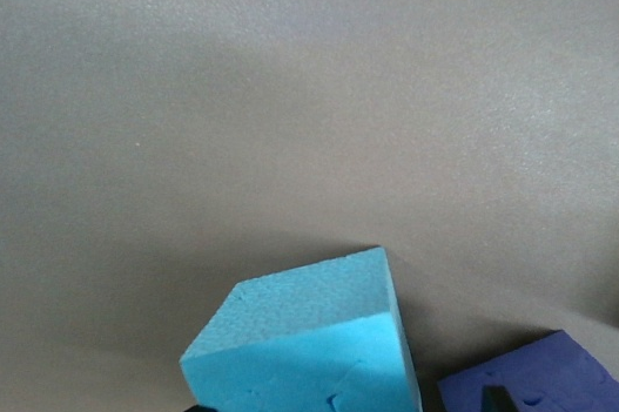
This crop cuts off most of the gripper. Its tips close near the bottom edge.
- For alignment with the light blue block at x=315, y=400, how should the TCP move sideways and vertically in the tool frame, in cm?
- left: 0.7 cm and up: 2.0 cm
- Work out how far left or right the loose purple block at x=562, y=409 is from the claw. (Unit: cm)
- right: 7.1 cm
